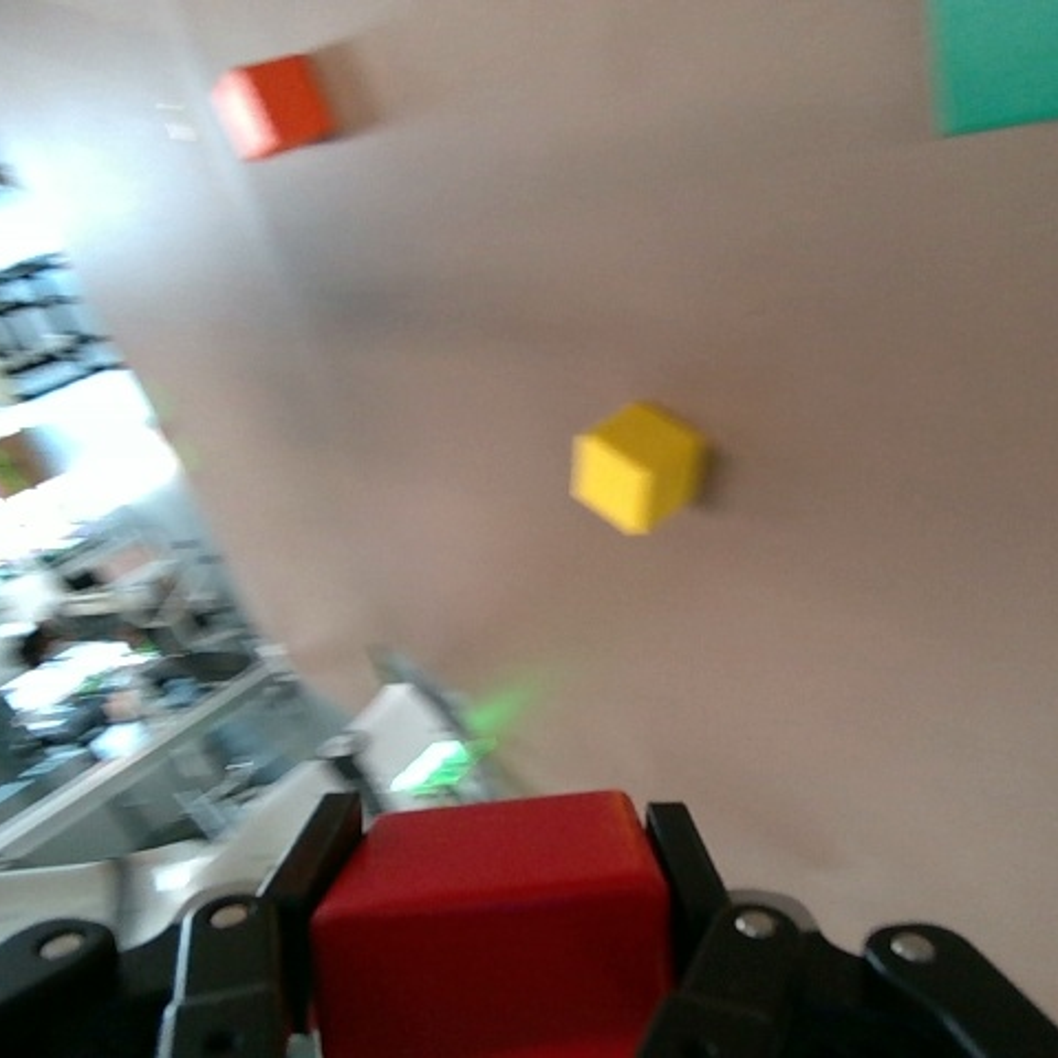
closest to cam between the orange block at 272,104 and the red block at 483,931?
the red block
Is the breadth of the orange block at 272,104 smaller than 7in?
yes
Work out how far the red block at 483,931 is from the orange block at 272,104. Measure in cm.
roughly 60.0cm
